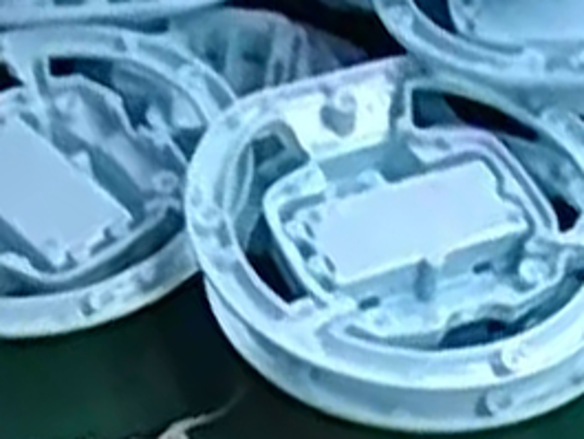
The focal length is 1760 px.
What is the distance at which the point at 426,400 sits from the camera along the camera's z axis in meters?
0.389

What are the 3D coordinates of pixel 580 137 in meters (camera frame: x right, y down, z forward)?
(0.072, -0.020, 0.439)

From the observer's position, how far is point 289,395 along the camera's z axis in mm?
409

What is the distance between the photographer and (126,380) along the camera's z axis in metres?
0.413

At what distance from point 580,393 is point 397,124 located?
0.087 meters

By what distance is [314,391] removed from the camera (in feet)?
1.323

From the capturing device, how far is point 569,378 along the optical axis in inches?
15.72

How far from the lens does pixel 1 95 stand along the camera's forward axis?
1.581ft

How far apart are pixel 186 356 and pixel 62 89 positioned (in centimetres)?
10.8

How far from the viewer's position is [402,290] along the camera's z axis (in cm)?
41.6

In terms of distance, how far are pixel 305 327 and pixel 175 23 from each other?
0.464 feet

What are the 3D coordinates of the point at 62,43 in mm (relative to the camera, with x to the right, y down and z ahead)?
(-64, -49, 491)

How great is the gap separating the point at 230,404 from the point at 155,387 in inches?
0.71

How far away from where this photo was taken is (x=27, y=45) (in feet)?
1.598

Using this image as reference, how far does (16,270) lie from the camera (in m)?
0.434

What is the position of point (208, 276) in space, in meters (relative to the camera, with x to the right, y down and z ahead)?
(-0.019, 0.013, 0.406)
